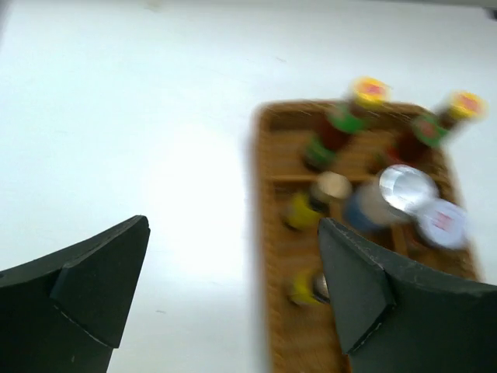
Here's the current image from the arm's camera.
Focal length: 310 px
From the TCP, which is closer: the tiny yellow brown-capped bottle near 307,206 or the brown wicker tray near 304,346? Closer one's the tiny yellow brown-capped bottle.
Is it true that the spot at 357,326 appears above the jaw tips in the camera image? No.
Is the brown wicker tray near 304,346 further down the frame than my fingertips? Yes.
